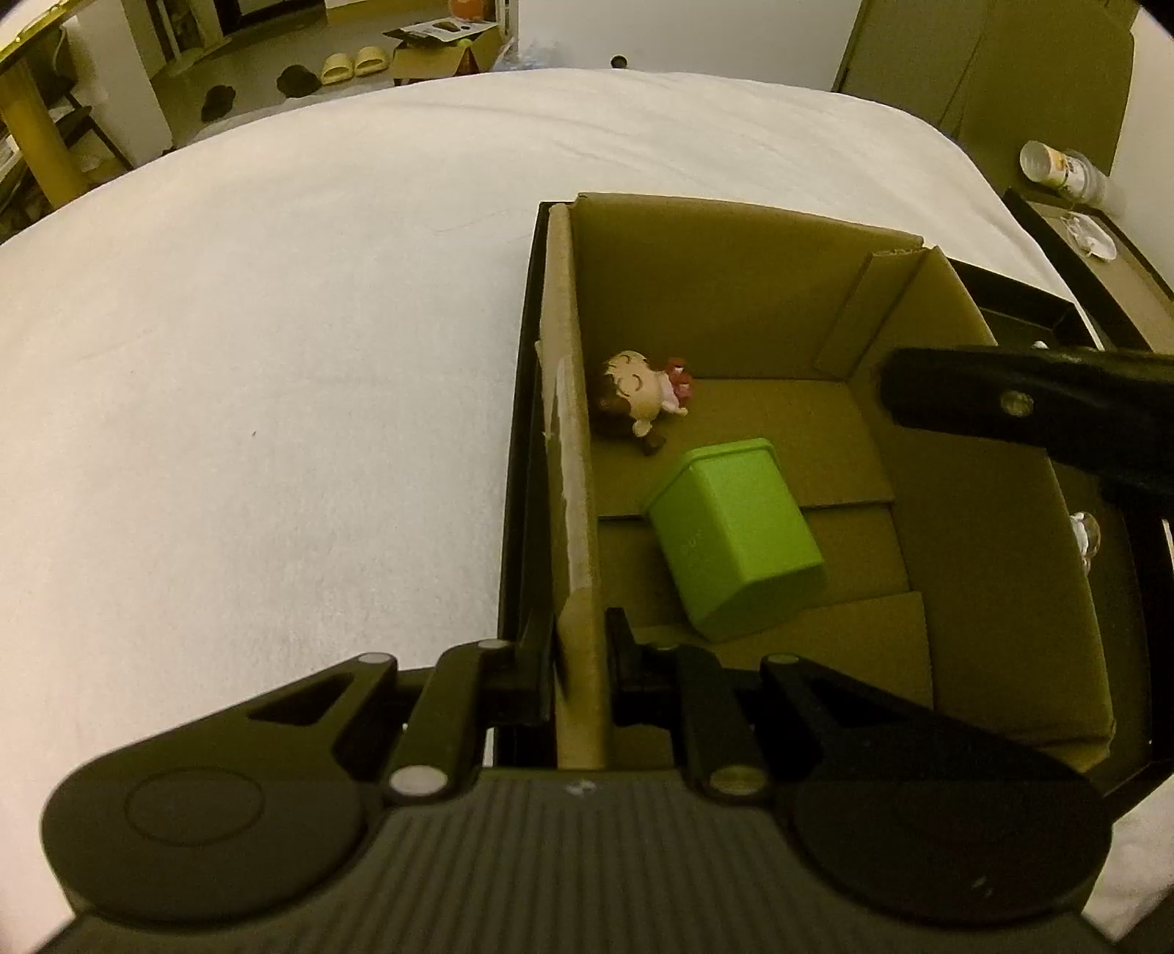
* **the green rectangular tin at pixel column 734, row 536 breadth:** 0.047 m
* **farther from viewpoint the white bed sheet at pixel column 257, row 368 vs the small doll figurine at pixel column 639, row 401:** the white bed sheet
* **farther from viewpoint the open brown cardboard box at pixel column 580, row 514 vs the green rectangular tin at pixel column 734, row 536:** the green rectangular tin
